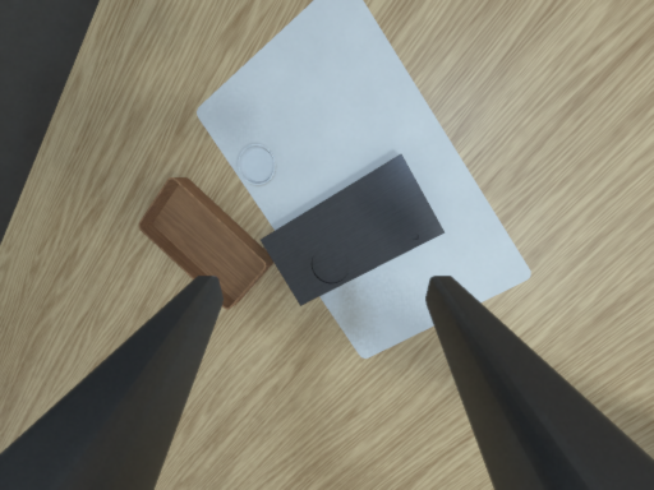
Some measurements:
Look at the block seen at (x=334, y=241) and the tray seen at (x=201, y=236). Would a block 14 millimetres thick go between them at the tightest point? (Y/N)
N
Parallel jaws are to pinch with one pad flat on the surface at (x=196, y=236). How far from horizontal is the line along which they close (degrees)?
90°
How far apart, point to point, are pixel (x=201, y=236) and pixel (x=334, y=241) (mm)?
210 millimetres
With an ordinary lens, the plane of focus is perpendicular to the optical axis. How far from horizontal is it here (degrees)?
16°
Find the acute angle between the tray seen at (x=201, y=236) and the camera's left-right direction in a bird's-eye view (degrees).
42°
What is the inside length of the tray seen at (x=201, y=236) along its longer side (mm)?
181 millimetres
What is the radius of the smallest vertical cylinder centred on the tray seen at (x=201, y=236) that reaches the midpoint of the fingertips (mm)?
250 millimetres
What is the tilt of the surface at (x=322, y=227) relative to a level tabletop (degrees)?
0°
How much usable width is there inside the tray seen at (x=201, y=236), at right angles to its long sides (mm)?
96 millimetres
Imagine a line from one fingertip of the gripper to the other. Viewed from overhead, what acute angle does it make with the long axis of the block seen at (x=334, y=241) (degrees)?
31°
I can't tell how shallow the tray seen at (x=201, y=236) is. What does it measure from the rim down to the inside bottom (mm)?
27 millimetres
